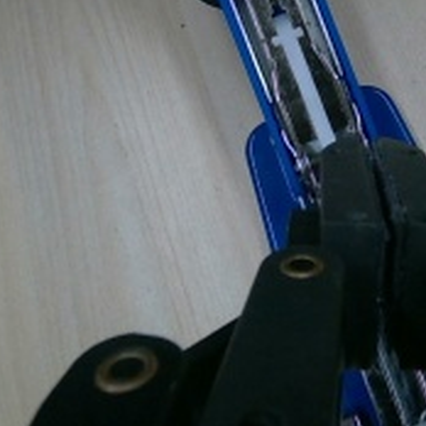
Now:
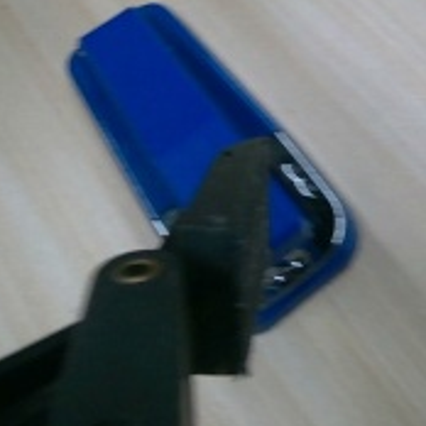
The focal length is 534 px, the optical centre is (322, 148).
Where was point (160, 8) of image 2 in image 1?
[378, 92]
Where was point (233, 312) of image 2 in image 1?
on the gripper
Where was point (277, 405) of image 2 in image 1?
out of view
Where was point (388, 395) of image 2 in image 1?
out of view
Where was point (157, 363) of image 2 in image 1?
on the gripper
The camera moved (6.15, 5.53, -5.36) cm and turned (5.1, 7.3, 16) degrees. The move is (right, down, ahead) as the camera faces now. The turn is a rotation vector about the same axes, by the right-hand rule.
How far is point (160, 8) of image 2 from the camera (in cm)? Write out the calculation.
Same point in image 1: (378, 92)
Lens distortion: small
Without the rotation = (378, 92) rotated by (-5.1, -7.3, -16) degrees = (300, 136)
Disparity in x = 300 - 160 = 140 px
Pixels from centre = 300 - 322 = -22 px
Depth = (focal length * move right - pixels from centre * move ahead) / disparity = (534 * 6.15 - (-22) * (-5.36)) / 140 = (3284.1 - 117.92) / 140 = 3166.18 / 140 = 22.6 cm
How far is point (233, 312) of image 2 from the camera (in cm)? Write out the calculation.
Same point in image 1: it moves with the camera, so can't triangulate
Depth by eye: about 7.6 cm
